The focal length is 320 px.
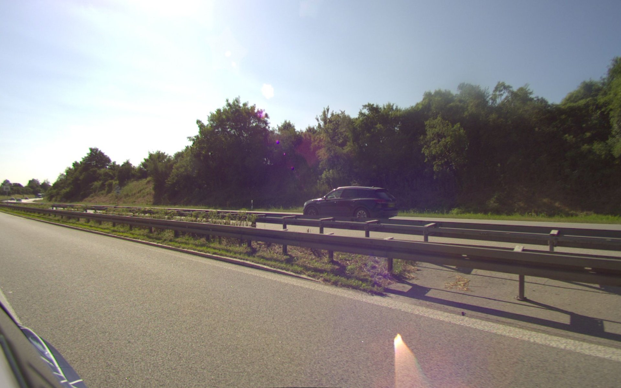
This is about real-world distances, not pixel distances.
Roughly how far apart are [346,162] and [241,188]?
17788 mm

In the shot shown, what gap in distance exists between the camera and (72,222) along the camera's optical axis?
18.6 meters

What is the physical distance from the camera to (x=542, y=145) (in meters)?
22.7

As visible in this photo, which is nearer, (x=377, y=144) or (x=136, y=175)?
(x=377, y=144)

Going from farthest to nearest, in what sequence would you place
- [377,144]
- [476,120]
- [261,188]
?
[261,188] > [377,144] > [476,120]

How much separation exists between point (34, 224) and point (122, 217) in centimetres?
1184

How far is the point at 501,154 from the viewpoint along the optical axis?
2409 cm

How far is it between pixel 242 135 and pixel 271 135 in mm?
7609

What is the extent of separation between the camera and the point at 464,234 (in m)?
6.28

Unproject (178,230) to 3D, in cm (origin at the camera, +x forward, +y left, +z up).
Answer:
(998, 392, -113)

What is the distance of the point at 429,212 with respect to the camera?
12198 mm

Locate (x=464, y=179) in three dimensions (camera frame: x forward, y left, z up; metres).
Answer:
(23.82, -11.70, 0.99)

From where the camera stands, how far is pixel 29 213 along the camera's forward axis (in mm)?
29559

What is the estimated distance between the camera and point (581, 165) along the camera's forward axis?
19.9 metres

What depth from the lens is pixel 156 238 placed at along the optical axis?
11.0 metres

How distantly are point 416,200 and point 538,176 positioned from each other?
14295 mm

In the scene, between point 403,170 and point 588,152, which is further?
point 403,170

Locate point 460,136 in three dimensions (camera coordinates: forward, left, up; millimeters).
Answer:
(23474, -11278, 3996)

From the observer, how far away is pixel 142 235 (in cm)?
1157

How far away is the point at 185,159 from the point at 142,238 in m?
45.6

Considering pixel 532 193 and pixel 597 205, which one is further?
pixel 532 193

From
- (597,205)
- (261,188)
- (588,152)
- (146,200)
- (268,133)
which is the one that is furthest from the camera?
(146,200)

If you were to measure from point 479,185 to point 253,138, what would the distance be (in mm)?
28555
